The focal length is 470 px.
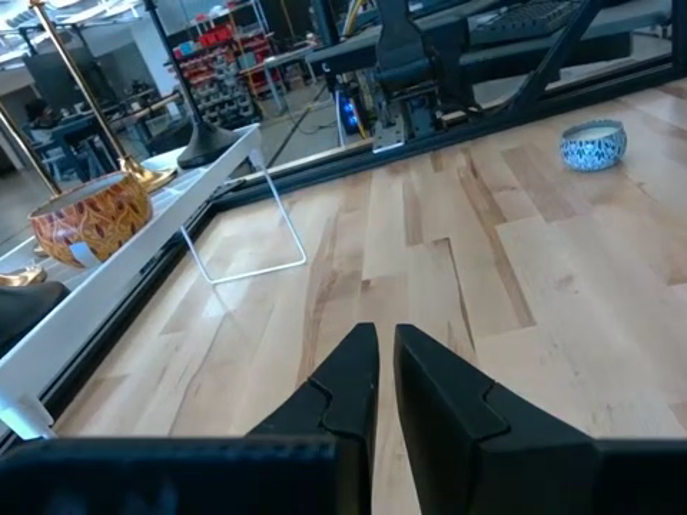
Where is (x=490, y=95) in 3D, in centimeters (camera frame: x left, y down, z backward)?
(-25.4, -28.2, -80.5)

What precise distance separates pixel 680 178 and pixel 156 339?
21.61 inches

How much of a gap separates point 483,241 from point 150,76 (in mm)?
3613

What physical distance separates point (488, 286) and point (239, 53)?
3515 millimetres

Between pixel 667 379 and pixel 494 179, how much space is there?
1.165 feet

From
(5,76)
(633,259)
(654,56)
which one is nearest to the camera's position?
(633,259)

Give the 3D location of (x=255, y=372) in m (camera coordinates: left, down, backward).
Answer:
(0.073, 0.096, -0.385)

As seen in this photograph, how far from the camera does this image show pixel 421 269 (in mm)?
441

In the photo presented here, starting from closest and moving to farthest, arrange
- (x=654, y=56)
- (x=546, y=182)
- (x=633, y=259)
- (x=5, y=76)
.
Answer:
(x=633, y=259), (x=546, y=182), (x=654, y=56), (x=5, y=76)

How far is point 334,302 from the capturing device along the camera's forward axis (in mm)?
444

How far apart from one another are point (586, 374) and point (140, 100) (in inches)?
148.59

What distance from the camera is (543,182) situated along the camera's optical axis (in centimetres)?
52.1

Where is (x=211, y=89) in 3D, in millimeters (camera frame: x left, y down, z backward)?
(988, -1253, -3451)

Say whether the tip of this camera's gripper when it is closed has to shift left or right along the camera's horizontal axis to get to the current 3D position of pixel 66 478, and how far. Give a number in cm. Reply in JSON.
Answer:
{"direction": "left", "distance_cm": 3.1}

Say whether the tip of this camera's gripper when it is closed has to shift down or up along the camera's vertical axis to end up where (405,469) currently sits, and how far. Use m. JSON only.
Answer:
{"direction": "down", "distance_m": 0.096}

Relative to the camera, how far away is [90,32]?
3210mm

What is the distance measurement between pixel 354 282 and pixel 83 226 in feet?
0.889

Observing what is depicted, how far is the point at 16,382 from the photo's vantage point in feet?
0.566

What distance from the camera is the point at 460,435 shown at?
0.063m

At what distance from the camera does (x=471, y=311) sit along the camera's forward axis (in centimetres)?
36.3

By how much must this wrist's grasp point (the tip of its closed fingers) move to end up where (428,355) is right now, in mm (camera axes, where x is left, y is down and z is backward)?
(-6, -2, 23)

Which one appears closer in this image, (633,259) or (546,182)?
(633,259)

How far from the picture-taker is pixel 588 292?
1.111 ft

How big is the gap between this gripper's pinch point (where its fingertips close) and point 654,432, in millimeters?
207

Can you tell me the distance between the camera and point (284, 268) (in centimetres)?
54.1

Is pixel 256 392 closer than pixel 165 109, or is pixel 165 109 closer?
pixel 256 392

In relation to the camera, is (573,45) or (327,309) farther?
(573,45)
